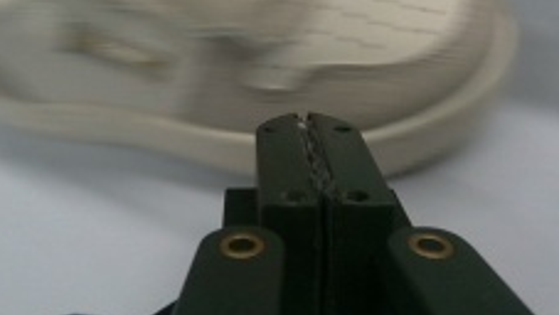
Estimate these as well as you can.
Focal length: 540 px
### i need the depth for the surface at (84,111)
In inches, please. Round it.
5 inches

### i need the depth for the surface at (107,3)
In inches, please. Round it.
4 inches

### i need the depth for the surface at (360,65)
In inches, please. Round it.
4 inches

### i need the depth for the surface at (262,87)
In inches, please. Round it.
4 inches

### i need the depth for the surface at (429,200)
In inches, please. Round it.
6 inches

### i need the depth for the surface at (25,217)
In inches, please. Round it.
6 inches

